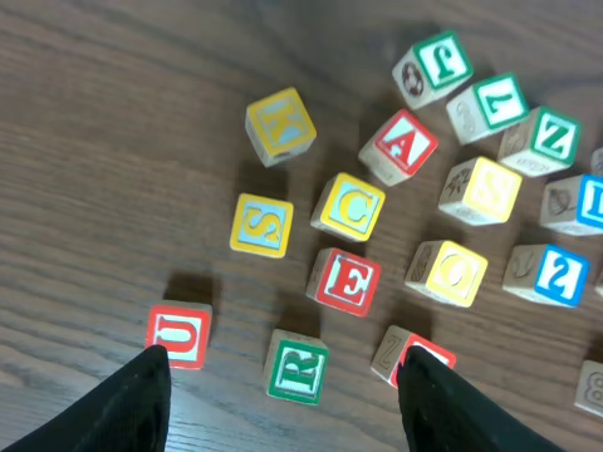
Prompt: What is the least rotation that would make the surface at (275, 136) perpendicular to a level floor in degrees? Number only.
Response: 88

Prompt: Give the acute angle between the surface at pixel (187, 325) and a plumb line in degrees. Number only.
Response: 90

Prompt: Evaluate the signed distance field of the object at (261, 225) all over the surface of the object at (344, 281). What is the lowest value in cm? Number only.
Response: 2.0

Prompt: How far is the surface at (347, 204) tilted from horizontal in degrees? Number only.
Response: 1

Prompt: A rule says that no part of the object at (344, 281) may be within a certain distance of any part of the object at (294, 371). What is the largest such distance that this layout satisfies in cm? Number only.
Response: 1.9

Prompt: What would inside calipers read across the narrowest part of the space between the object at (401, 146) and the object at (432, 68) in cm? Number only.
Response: 1.9

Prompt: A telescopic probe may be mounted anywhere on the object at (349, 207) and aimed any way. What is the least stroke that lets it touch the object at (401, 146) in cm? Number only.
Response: 1.4

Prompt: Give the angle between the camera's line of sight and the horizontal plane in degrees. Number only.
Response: 79

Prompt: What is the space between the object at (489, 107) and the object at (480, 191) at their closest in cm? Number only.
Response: 1.5

